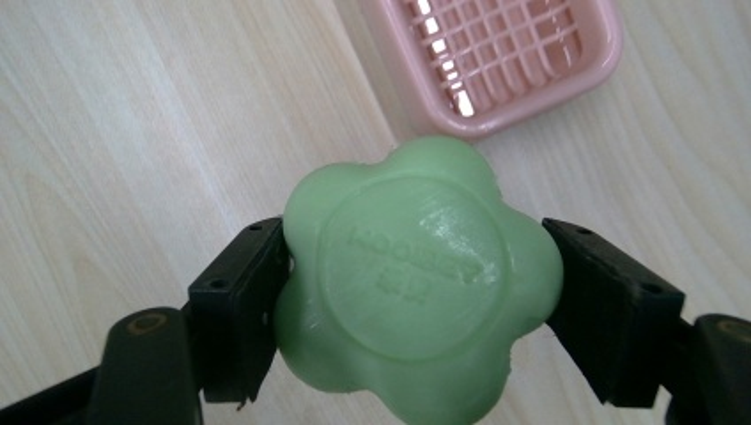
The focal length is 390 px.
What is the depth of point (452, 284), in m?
0.062
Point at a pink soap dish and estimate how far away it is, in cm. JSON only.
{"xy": [489, 59], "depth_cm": 16.5}
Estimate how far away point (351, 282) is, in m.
0.066
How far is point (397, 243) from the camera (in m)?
0.064
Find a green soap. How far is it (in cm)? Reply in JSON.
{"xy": [425, 278], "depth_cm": 6.3}
